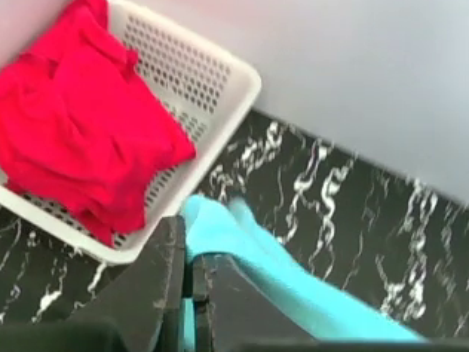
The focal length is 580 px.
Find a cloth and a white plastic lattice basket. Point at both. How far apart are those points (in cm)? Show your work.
Cloth: pixel (76, 129), depth ≈ 65.7 cm
White plastic lattice basket: pixel (208, 88), depth ≈ 82.0 cm
Offset in the image plane ≈ 16.7 cm
Depth offset = 82.0 - 65.7 = 16.3 cm
Straight-line distance = sqrt(offset in the image plane^2 + depth offset^2) = sqrt(16.7^2 + 16.3^2) = 23.3 cm
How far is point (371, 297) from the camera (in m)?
0.736
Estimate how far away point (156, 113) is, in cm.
77.2
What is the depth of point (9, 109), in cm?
65.3
